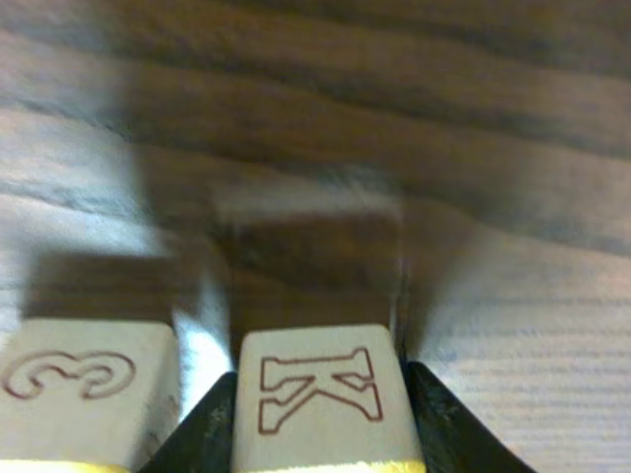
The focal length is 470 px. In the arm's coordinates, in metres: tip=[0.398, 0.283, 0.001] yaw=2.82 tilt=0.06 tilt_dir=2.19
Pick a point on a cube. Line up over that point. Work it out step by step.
Cube: at (325, 434)
Where the gripper would land: (310, 384)
Gap right in the image ≈ 0.002 m
Gap up in the image ≈ 0.014 m (measured parallel to the ground, though from here the point appears below the landing spot)
Image right, in the arm's axes = (cos(yaw), sin(yaw)) = (cos(2.82), sin(2.82)) = (-0.949, 0.316)
Image up, in the arm's axes = (-sin(yaw), cos(yaw)) = (-0.316, -0.949)
Move = gap right * image right + gap up * image up = 0.002 * (-0.949, 0.316) + 0.014 * (-0.316, -0.949) = (-0.006, -0.013) m
New position = tip + move = (0.398, 0.283) + (-0.006, -0.013) = (0.392, 0.270) m
Length of the move = sqrt((-0.006)^2 + (-0.013)^2) = 0.014 m
Already lined up (within 0.02 m)? 0.014 < 0.02, so yes
